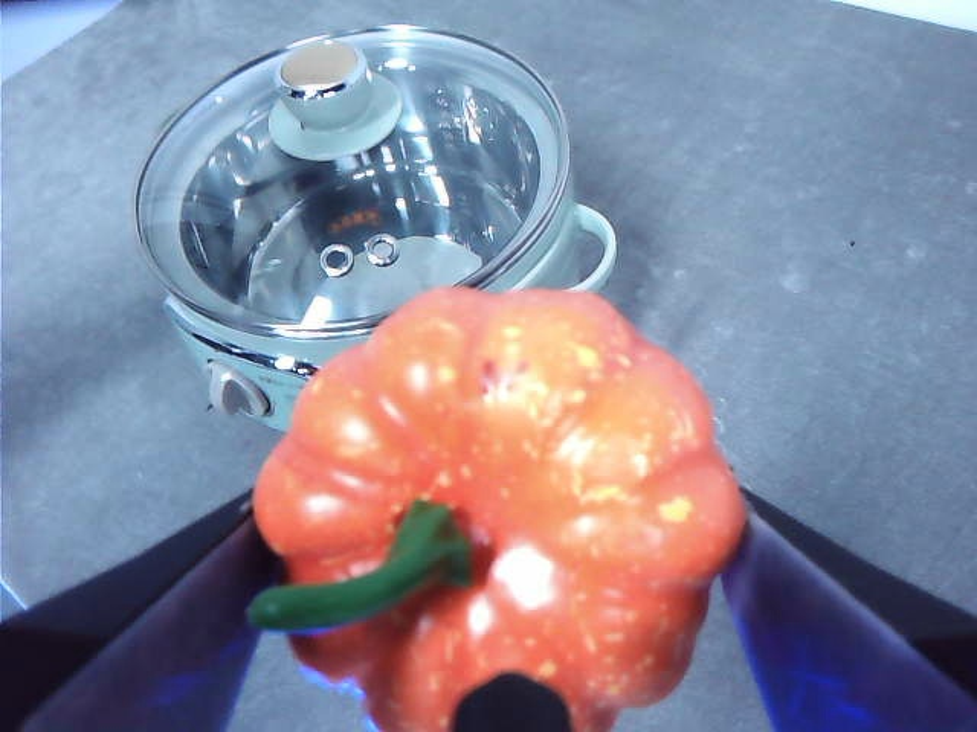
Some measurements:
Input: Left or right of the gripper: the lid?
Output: left
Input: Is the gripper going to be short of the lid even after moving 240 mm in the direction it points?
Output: yes
